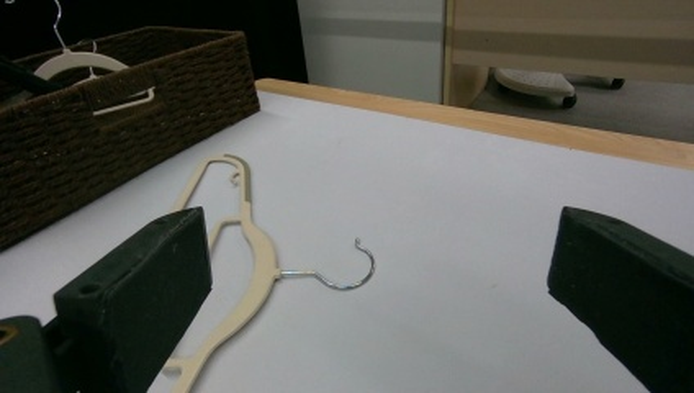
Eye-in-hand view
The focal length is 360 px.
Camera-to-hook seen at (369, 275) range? 284 mm
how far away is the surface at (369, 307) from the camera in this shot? 261 mm
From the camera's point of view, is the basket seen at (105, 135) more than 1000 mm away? nope
